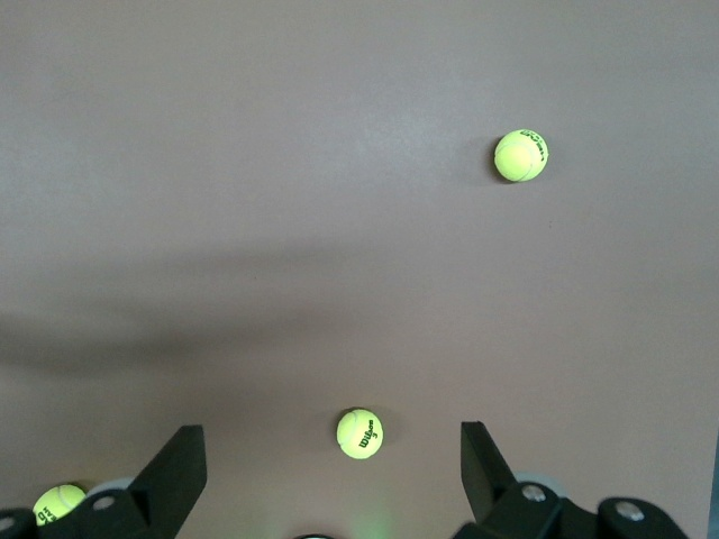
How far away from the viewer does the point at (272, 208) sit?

Approx. 0.606 meters

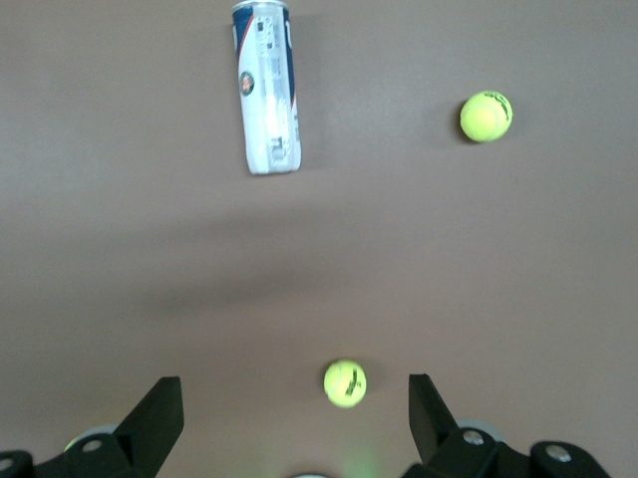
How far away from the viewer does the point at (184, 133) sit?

Approx. 0.568 meters

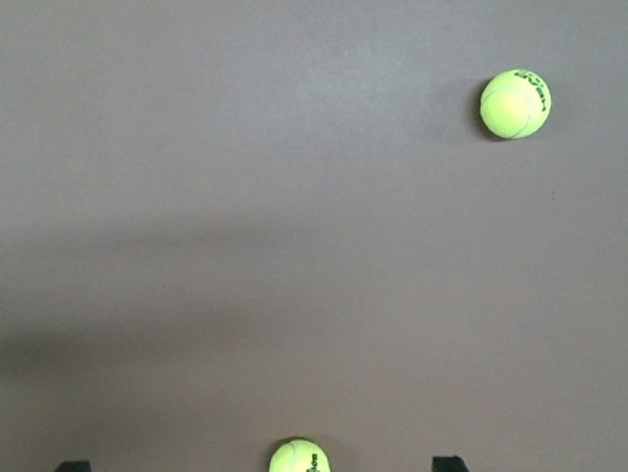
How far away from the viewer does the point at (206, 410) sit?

Approx. 0.649 meters

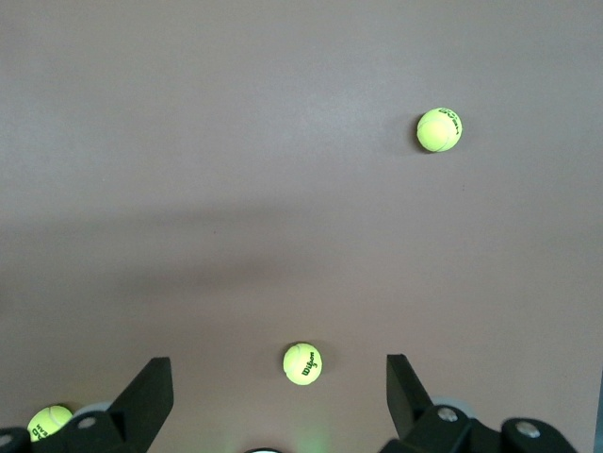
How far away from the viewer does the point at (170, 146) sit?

Approx. 0.590 meters

